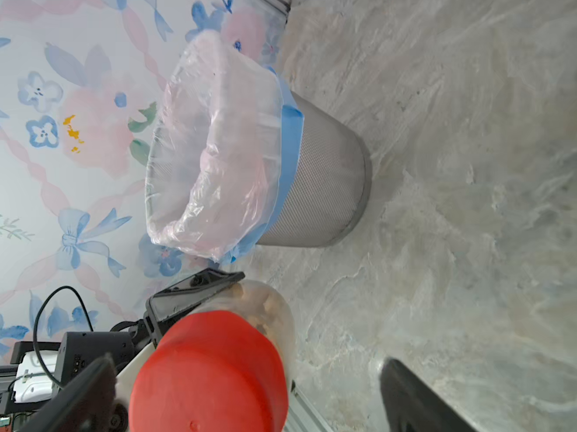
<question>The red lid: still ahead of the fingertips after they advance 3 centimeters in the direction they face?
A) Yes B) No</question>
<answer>B</answer>
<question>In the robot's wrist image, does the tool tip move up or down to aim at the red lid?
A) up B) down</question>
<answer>B</answer>
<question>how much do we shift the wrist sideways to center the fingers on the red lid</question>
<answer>left: 1.8 centimeters</answer>
